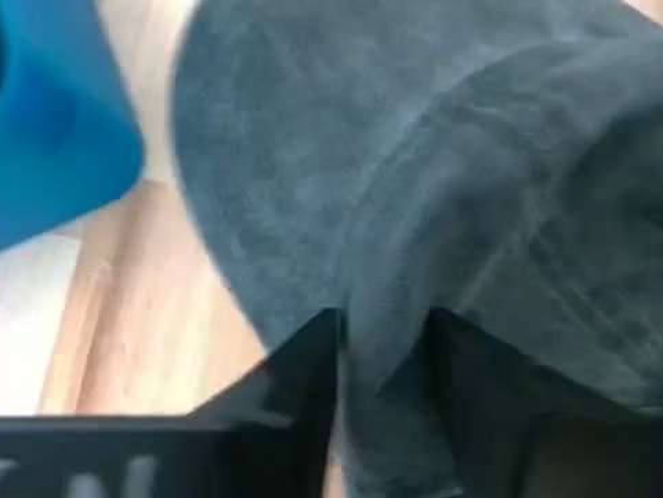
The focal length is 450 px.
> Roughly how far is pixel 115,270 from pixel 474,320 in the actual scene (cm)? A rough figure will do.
12
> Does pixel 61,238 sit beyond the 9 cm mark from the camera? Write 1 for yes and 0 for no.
1
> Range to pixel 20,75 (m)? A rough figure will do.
0.11
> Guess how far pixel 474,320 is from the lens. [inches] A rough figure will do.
5
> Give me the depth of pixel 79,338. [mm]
161
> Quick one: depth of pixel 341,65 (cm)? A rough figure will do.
14
